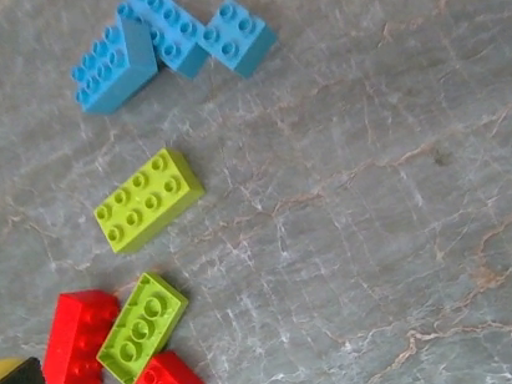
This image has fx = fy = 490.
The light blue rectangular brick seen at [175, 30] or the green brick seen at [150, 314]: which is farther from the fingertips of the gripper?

the light blue rectangular brick

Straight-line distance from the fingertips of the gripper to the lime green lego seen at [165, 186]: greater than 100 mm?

yep

